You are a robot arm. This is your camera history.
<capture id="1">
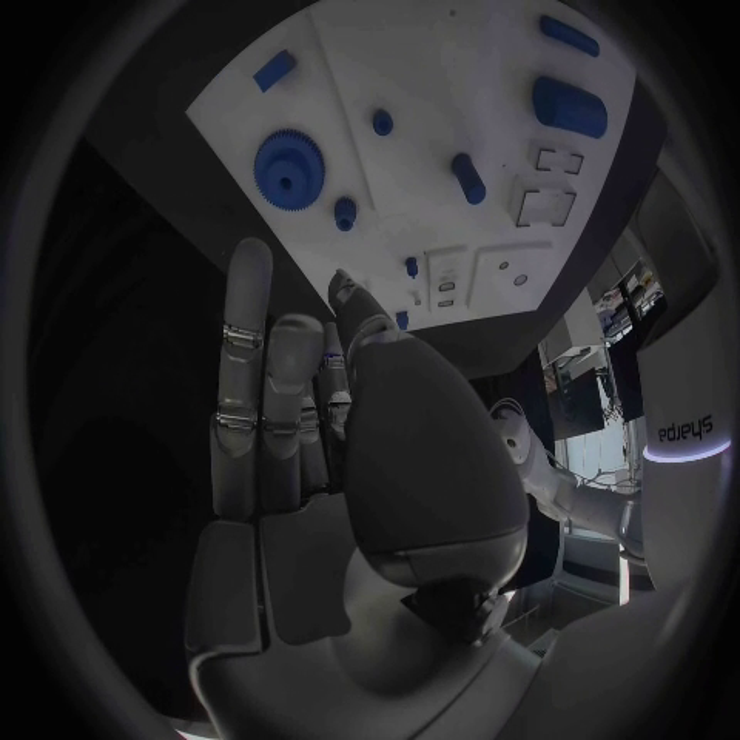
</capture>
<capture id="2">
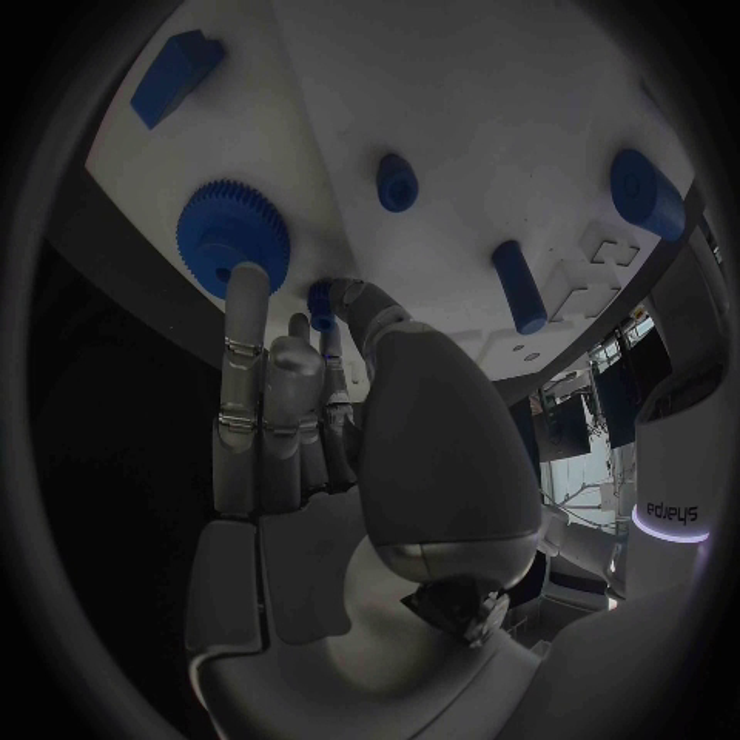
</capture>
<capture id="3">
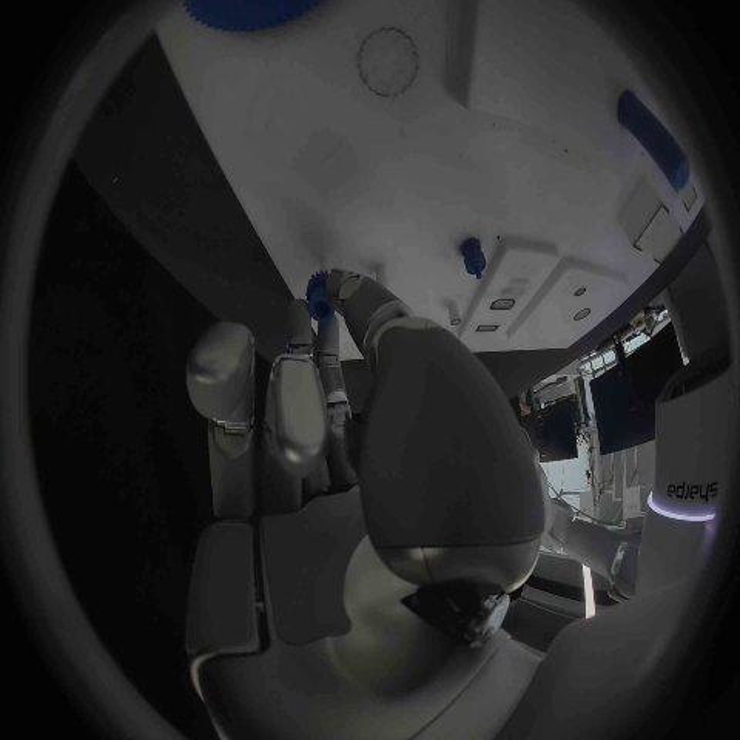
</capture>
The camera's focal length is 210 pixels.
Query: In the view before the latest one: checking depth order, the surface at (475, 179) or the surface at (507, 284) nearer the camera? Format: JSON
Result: {"answer": "surface at (475, 179)"}
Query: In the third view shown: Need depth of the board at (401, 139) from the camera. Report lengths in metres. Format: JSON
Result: {"answer_m": 0.070}
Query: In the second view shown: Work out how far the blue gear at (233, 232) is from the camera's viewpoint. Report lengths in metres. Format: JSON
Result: {"answer_m": 0.072}
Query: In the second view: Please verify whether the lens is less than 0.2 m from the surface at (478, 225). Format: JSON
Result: {"answer": true}
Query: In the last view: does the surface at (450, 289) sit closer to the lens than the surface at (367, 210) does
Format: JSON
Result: {"answer": false}
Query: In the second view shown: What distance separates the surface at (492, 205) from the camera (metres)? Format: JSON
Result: {"answer_m": 0.070}
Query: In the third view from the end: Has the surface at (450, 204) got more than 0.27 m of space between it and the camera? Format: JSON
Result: {"answer": false}
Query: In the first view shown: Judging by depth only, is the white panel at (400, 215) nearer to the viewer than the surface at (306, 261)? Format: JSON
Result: {"answer": true}
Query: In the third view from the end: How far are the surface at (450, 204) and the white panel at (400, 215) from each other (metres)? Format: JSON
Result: {"answer_m": 0.053}
